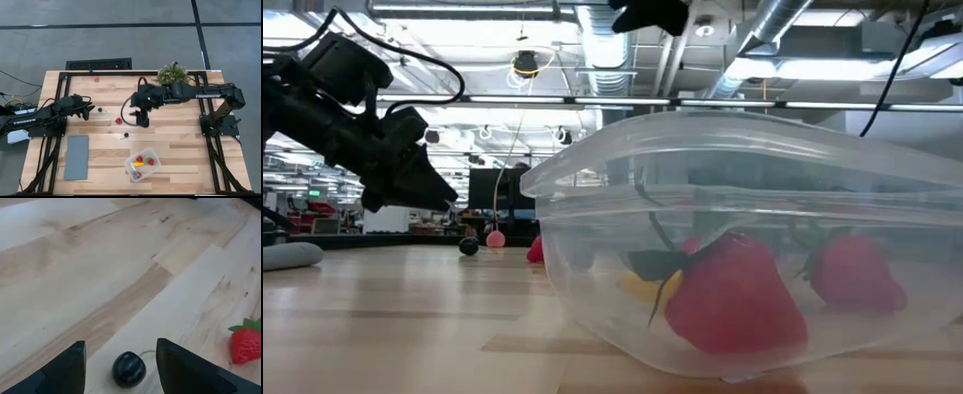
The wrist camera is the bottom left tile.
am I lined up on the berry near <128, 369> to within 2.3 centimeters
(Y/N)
N.

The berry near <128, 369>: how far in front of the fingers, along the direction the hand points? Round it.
Estimated 4 centimeters.

